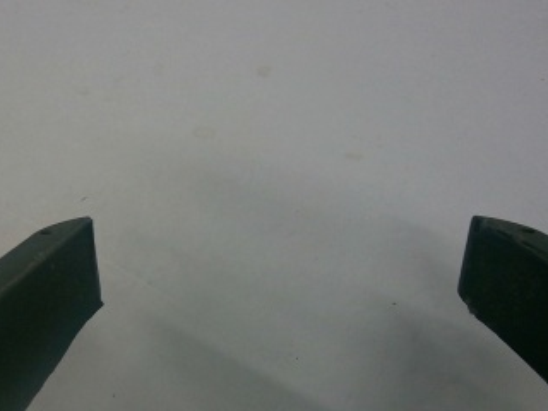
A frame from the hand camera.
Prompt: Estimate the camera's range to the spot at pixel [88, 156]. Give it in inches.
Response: 5.6in, roughly.

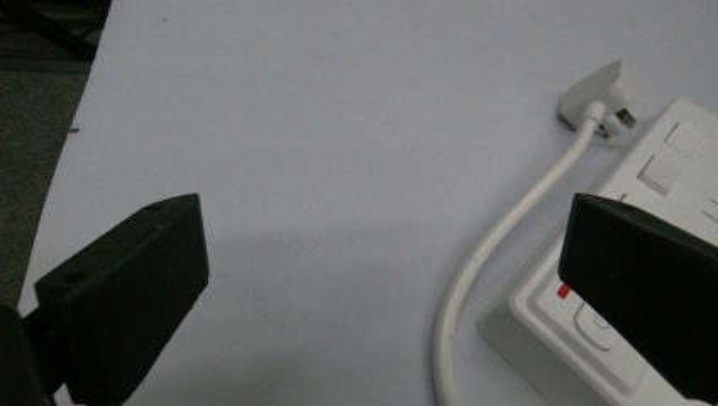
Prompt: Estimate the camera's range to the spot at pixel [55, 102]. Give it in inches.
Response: 40.6in, roughly.

